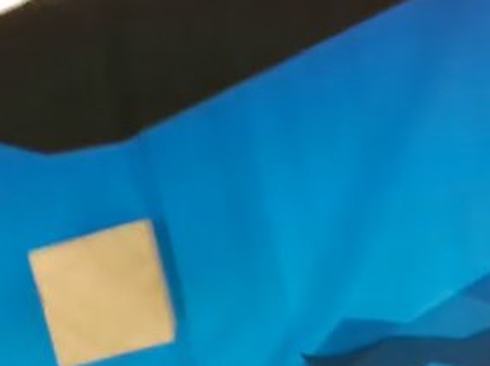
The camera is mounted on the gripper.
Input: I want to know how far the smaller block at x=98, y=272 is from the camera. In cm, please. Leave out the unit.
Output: 37.7
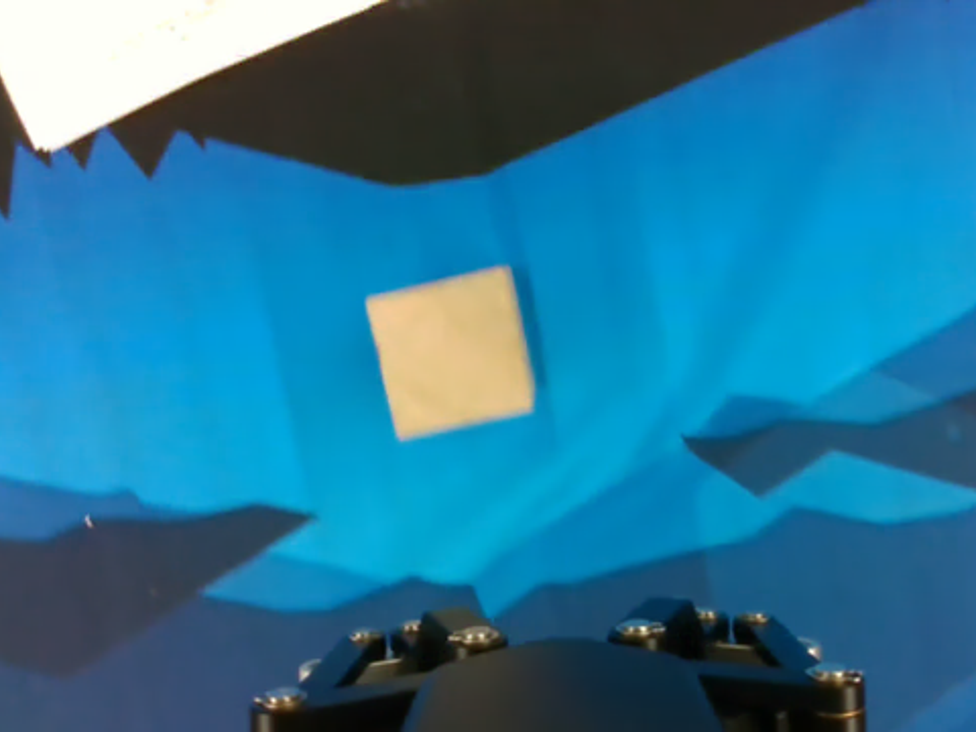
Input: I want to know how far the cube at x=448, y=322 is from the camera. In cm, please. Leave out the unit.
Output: 37.4
